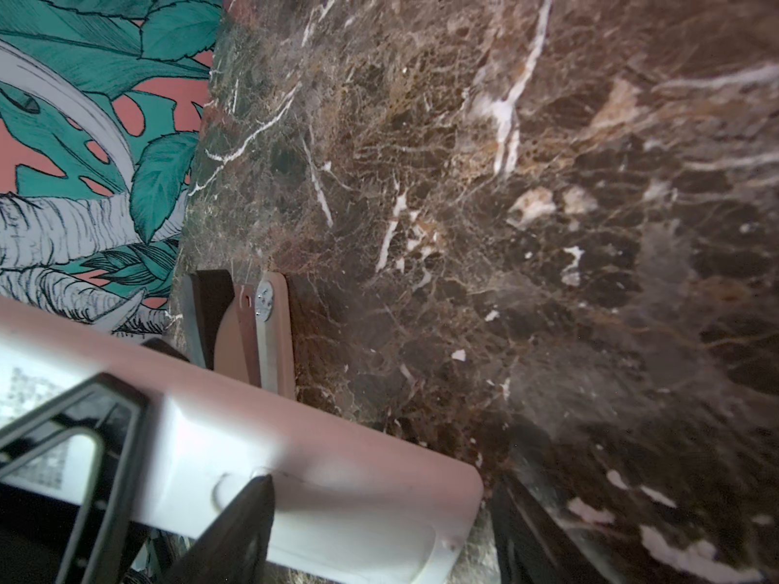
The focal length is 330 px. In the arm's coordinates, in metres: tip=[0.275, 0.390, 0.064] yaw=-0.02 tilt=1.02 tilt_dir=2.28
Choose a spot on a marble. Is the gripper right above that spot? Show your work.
Marble: pixel (542, 195)
Where the gripper would land: (381, 488)
Gap right in the picture ~ 0.038 m
Gap up in the picture ~ 0.090 m
Picture right, in the arm's axes = (cos(yaw), sin(yaw)) = (cos(-0.02), sin(-0.02)) = (1.000, -0.020)
Picture up, in the arm's axes = (-sin(yaw), cos(yaw)) = (0.020, 1.000)
Move = gap right * picture right + gap up * picture up = 0.038 * (1.000, -0.020) + 0.090 * (0.020, 1.000) = (0.040, 0.089) m
Goal = tip + move = (0.275, 0.390) + (0.040, 0.089) = (0.315, 0.479) m
Length of the move = sqrt(0.040**2 + 0.089**2) = 0.098 m
Lined up (within 0.02 m)? 0.098 >= 0.02, so no
